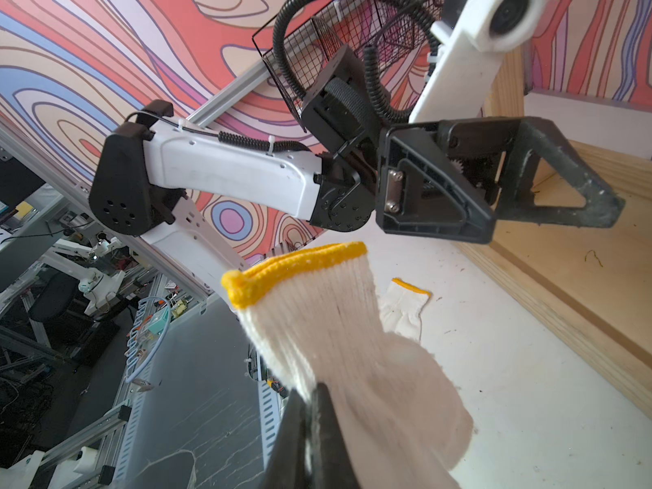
**Question:** What depth does the camera see the point at (570, 302) at?
**Answer:** 14.9 inches

**Question:** What's the depth of the point at (474, 362) in this frame?
**Answer:** 15.3 inches

**Question:** From the camera's point of view, which is nearer: the point at (520, 85) or the point at (636, 374)?
**Answer:** The point at (636, 374)

**Question:** distance from camera to the point at (86, 94)?
**Answer:** 19.9 inches

